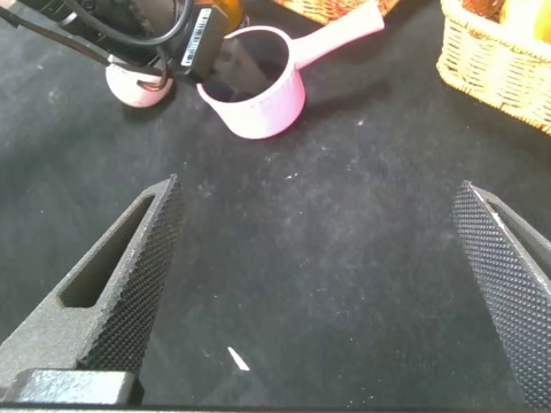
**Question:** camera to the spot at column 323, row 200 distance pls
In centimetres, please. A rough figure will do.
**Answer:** Around 30 cm.

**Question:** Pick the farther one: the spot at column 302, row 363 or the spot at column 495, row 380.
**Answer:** The spot at column 302, row 363 is deeper.

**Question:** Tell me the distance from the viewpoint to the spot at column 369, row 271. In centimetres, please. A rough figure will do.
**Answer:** Looks like 27 cm.

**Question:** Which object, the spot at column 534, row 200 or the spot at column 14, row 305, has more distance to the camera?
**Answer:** I think the spot at column 14, row 305.

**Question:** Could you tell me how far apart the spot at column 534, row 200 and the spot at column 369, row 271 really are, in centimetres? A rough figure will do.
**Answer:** About 12 cm, straight-line.

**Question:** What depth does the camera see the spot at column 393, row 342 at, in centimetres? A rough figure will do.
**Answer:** About 24 cm.

